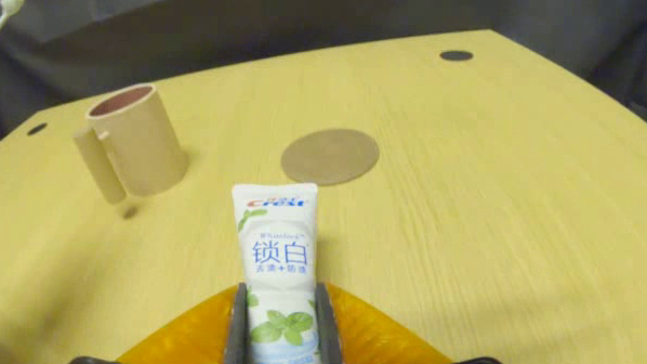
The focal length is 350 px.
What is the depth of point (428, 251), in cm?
19.7
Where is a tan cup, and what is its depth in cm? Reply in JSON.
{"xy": [137, 138], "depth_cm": 28.0}
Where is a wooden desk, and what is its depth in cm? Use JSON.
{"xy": [515, 215], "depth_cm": 20.2}
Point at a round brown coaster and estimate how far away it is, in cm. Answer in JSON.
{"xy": [329, 156], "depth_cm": 31.7}
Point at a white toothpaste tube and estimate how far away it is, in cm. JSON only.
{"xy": [277, 280], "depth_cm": 13.0}
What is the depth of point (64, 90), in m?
0.733
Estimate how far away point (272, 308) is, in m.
0.121
